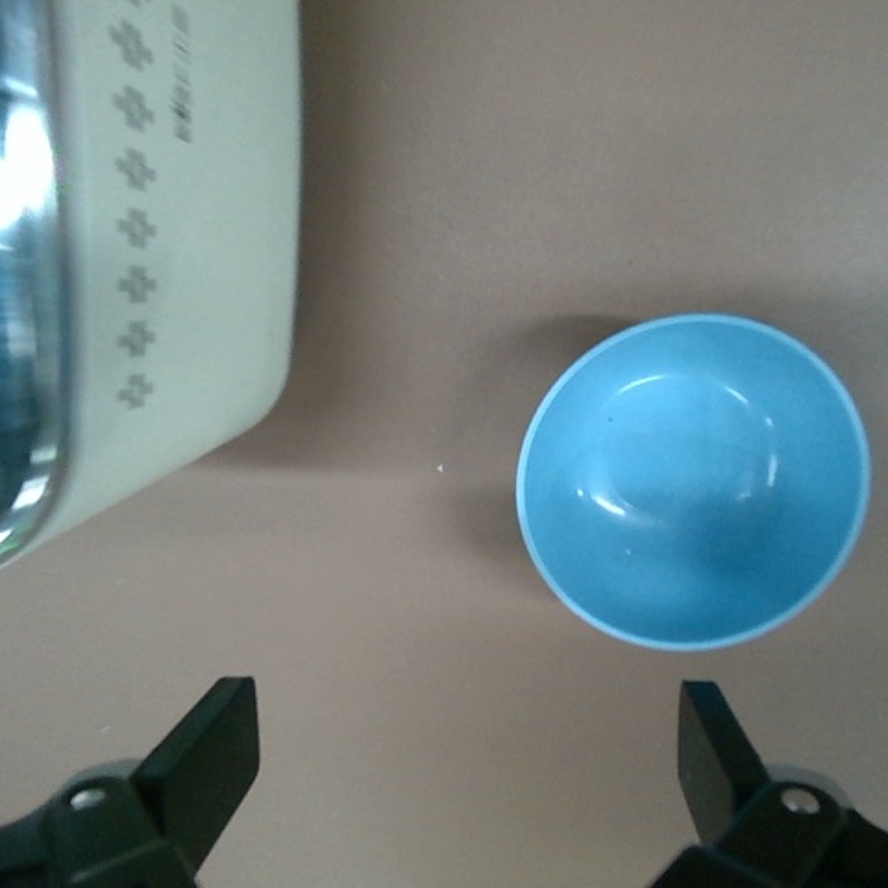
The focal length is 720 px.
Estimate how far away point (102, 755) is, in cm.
37.1
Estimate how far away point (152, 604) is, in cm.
35.1
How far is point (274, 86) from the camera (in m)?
0.241
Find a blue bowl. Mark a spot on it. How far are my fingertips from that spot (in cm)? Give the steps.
Where the fingertips would meet: pixel (467, 723), depth ≈ 16.4 cm
Blue bowl: pixel (694, 480), depth ≈ 32.3 cm
Ahead = object depth - fingertip depth = 32.3 - 16.4 = 15.9 cm
Right of the fingertips ≈ 9.2 cm
Down from the fingertips ≈ -5.0 cm
Distance = √(ahead² + right² + down²) = √(15.9² + 9.2² + (-5.0)²) = 19.0 cm
